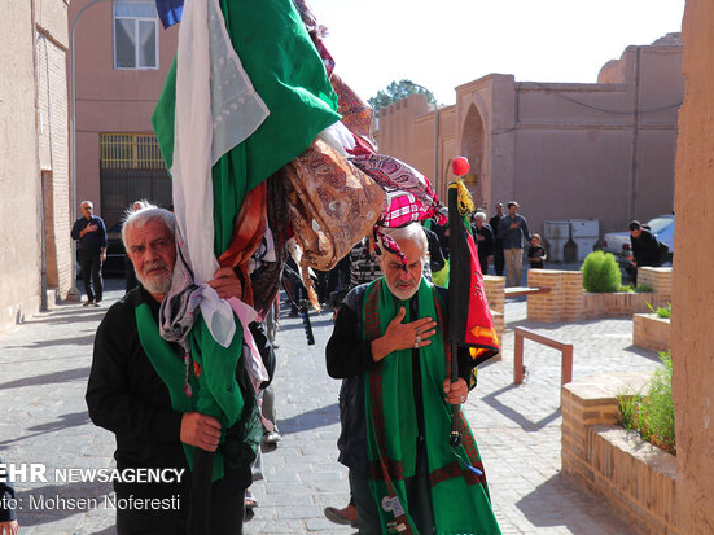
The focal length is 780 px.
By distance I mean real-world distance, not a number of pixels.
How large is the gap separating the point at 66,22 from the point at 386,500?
1590 centimetres

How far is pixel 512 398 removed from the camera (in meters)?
7.79

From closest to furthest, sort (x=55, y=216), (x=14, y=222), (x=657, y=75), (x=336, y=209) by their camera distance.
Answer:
1. (x=336, y=209)
2. (x=14, y=222)
3. (x=55, y=216)
4. (x=657, y=75)

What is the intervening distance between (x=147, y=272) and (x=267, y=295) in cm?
43

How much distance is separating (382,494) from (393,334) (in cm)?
70

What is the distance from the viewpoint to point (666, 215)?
24688 mm

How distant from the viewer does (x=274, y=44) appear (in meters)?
2.42

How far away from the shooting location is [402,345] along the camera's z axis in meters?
3.46

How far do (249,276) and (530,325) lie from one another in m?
10.7

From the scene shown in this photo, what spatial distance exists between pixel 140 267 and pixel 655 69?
90.9ft

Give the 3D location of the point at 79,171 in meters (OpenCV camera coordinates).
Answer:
(-8.50, -2.94, 23.87)

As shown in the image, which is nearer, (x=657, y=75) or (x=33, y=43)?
(x=33, y=43)

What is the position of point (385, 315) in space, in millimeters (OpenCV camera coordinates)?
(132, 222, 3632)

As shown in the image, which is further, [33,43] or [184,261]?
[33,43]

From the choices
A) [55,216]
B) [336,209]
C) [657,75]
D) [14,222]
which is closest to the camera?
[336,209]

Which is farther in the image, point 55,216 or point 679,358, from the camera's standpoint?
point 55,216

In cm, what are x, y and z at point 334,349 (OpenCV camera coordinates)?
(-10, 38, 364)

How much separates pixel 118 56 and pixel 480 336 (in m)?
23.2

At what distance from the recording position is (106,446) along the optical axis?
609 centimetres

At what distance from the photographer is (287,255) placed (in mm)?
2729

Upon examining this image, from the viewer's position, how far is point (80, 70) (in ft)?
78.3

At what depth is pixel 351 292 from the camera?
3822mm

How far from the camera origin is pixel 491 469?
5.71 m
